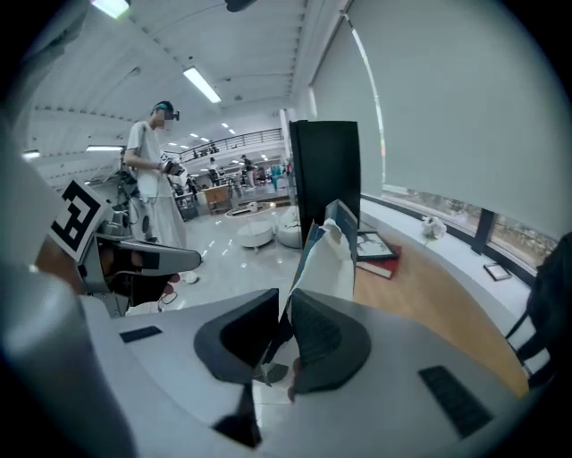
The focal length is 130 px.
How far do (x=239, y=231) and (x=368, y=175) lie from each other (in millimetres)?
1584

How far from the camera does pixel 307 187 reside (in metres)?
0.734

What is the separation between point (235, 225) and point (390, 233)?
2.341 meters

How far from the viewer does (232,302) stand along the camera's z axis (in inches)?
3.07

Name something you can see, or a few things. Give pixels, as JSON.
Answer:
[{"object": "carton", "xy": [330, 255]}]

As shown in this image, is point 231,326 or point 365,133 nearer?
point 231,326

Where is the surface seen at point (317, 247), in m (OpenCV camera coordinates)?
(0.029, 0.019, 0.120)

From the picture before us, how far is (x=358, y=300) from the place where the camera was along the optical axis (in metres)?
0.309

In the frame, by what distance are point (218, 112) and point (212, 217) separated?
2800 mm

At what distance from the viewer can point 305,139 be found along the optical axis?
2.091ft

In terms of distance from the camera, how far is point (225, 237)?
2.005 meters

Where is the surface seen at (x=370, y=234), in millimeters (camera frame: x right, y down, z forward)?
(362, 37, 525)

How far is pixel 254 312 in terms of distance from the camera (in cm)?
7.4

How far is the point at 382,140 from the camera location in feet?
2.877

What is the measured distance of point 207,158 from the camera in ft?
14.251

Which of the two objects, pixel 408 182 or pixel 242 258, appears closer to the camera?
pixel 408 182

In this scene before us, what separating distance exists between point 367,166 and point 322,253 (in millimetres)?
1470

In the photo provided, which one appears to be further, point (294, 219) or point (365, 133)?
point (294, 219)
